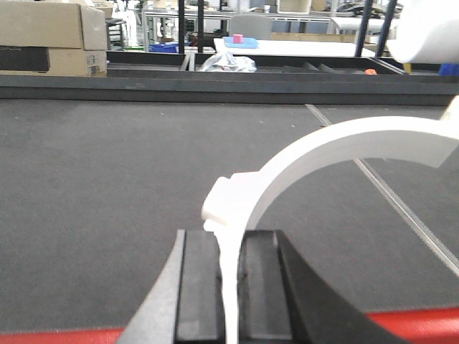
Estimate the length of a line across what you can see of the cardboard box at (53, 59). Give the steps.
True span: about 8.4 cm
Opposite edges: (53, 48), (53, 75)
Span in pixels = 75 - 48 = 27 px
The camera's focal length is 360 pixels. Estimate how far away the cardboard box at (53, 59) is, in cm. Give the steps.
Depth = focal length * true span / span in pixels = 360 * 8.4 / 27 = 112.0 cm
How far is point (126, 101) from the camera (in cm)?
117.1
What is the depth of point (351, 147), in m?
0.15
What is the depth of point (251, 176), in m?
0.15
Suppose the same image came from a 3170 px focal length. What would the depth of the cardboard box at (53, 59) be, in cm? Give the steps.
Depth = focal length * true span / span in pixels = 3170 * 8.4 / 27 = 986.2 cm
